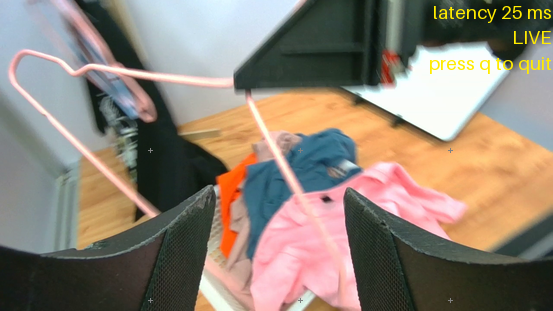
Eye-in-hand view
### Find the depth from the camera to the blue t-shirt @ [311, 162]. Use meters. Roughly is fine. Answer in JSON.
{"result_m": 0.56}

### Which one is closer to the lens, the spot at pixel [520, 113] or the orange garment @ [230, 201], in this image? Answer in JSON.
{"result": "orange garment @ [230, 201]"}

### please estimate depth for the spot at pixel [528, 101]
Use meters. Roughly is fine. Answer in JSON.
{"result_m": 0.73}

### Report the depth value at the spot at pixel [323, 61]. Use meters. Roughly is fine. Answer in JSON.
{"result_m": 0.17}

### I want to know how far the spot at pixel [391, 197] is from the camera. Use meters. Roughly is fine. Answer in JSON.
{"result_m": 0.48}

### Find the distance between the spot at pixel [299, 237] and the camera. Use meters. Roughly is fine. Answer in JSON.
{"result_m": 0.48}

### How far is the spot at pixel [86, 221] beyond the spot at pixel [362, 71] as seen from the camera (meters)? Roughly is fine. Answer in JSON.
{"result_m": 0.46}

